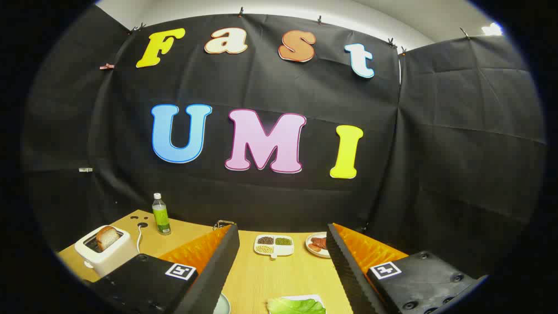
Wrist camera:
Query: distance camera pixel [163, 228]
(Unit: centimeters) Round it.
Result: 61cm.
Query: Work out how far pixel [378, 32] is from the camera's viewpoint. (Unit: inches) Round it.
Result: 32in.
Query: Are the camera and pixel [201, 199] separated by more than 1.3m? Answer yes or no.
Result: No.
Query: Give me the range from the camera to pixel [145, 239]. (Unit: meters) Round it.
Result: 0.53m.
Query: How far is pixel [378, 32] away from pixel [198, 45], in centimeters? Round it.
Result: 117cm.
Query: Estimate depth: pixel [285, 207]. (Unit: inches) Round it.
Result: 34in.
